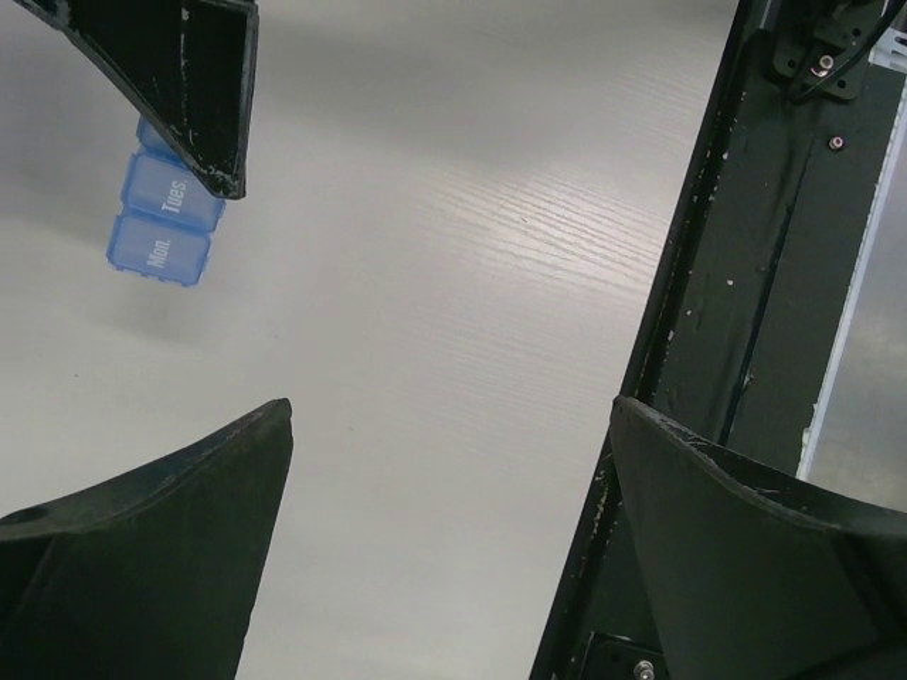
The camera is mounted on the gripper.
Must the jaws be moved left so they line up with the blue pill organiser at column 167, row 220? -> Yep.
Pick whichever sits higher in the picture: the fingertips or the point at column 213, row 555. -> The fingertips.
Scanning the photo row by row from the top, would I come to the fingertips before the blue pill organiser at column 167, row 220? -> Nope.
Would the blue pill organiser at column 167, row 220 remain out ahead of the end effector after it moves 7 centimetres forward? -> Yep.
